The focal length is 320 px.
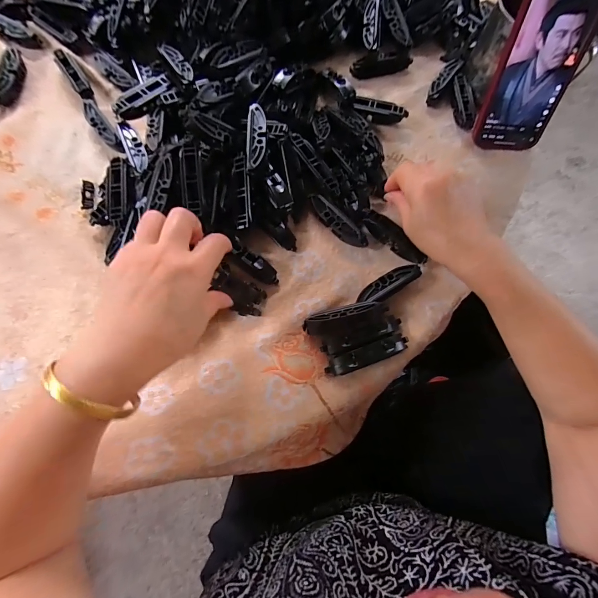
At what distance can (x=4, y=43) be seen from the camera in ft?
1.385

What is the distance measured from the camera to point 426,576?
227 millimetres

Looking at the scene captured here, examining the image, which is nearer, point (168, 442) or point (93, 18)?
point (168, 442)

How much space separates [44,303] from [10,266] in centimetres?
5.4

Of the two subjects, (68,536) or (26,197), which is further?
(26,197)

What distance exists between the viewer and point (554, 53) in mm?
307

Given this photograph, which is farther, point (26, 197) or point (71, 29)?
point (71, 29)

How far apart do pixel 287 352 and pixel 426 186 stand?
196 mm

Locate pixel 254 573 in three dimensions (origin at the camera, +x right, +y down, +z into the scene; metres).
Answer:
(-0.036, 0.227, 0.255)

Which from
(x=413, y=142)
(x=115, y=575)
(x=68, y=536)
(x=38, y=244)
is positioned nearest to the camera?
(x=68, y=536)

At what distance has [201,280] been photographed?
0.230 meters

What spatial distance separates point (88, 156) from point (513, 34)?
46.0 cm

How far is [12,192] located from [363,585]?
1.657 feet

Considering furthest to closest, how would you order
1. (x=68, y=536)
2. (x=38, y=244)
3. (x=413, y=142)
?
(x=413, y=142)
(x=38, y=244)
(x=68, y=536)

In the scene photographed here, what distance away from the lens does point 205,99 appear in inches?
13.20

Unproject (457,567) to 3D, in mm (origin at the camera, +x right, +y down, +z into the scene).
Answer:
(117, 198, 223)

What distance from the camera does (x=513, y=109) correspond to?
343mm

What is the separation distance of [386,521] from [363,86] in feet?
1.606

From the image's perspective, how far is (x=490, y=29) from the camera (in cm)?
34.9

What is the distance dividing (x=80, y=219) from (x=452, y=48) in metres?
0.492

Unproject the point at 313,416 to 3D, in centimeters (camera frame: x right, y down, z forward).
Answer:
(1.4, 10.9, 29.0)

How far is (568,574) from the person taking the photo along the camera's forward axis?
0.200 meters

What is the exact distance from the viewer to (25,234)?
1.130ft
